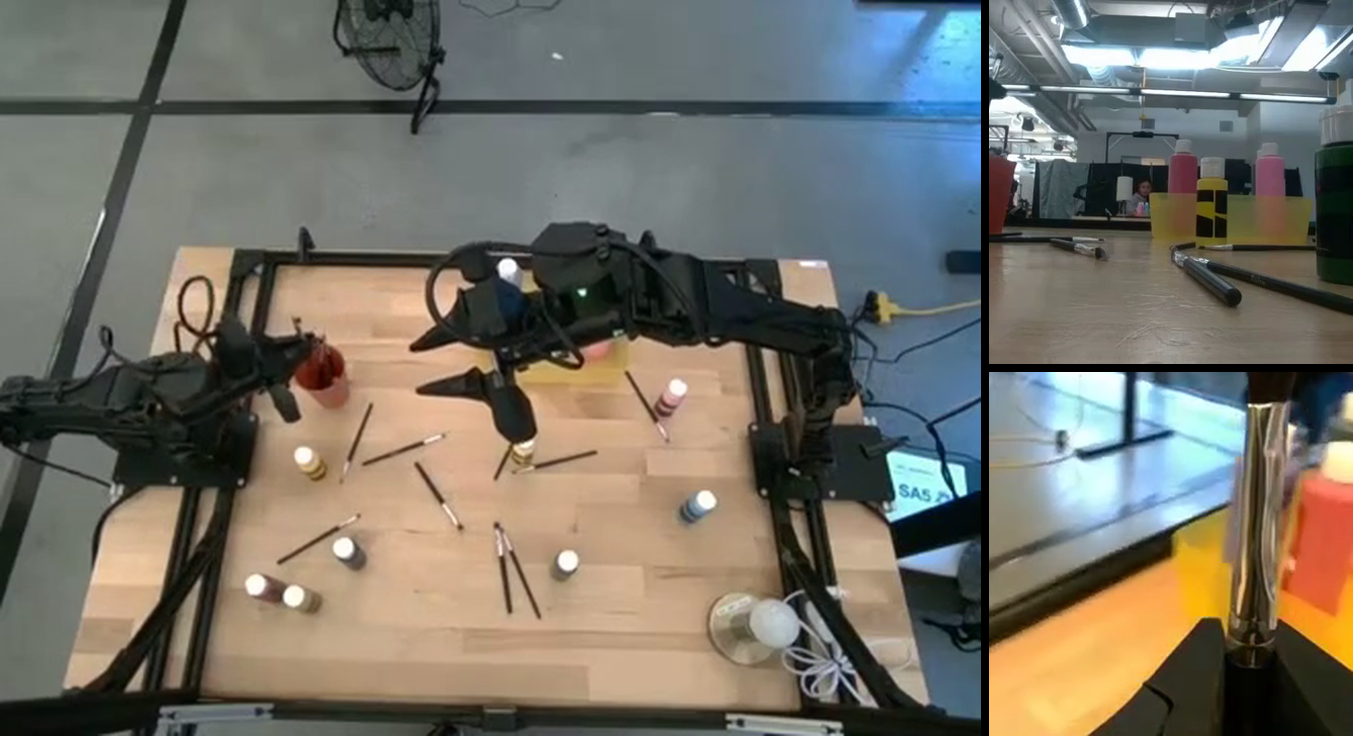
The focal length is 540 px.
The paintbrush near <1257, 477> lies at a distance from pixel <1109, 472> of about 283.4 cm.
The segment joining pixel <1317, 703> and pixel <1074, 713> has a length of 31.0 cm.
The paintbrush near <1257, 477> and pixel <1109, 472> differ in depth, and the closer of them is the paintbrush near <1257, 477>.
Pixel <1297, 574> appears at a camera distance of 39.6 cm.
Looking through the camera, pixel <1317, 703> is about 6.9 cm away.
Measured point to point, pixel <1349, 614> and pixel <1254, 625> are 42.0 cm apart.
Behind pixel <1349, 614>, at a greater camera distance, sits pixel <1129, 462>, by 252.7 cm.
